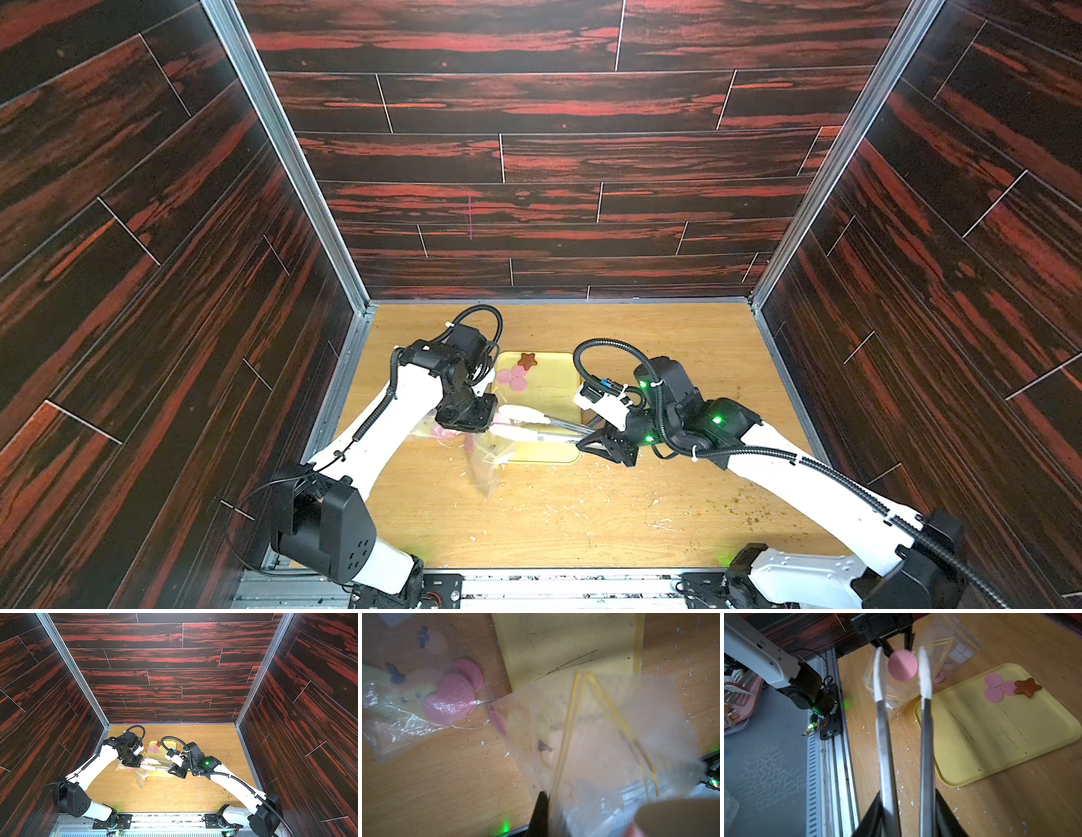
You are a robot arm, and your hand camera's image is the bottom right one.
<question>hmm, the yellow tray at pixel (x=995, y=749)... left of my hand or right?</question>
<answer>right</answer>
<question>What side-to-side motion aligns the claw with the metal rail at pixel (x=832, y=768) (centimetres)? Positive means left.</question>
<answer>20.1</answer>
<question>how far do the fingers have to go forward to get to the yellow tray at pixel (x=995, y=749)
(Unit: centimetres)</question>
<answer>16.3</answer>
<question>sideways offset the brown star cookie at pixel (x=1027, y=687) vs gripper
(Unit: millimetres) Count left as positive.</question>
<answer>-295</answer>
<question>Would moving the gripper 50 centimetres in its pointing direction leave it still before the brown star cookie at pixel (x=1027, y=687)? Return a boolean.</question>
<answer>False</answer>
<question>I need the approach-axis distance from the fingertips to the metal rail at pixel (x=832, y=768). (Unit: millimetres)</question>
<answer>191</answer>
